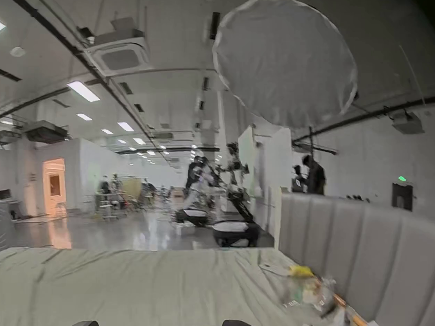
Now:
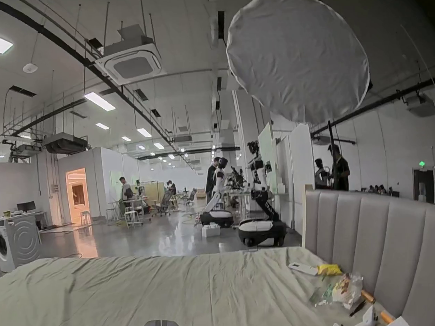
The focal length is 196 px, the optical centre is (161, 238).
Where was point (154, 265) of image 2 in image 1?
[125, 258]
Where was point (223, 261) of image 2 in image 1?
[195, 258]
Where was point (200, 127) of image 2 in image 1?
[182, 126]
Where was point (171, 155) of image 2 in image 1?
[151, 151]
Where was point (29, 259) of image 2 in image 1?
[1, 247]
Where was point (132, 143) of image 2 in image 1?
[113, 137]
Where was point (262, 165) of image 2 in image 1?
[240, 166]
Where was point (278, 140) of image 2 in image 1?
[258, 144]
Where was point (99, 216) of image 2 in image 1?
[74, 208]
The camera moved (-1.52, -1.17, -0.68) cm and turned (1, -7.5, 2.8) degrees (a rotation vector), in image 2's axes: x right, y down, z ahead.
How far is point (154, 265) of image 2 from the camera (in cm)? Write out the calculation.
Same point in image 1: (125, 258)
Lens distortion: small
Corrected for the turn = (125, 258) rotated by (-1, 7.5, -2.8) degrees = (152, 262)
Parallax in y = 262 − 265 = -3 px, too small to triangulate
Depth by eye ≈ 105.5 cm
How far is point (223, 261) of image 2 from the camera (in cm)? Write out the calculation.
Same point in image 1: (195, 258)
Lens distortion: small
Corrected for the turn = (195, 258) rotated by (-1, 7.5, -2.8) degrees = (223, 260)
Parallax in y = 260 − 261 = -1 px, too small to triangulate
Depth by eye ≈ 98.5 cm
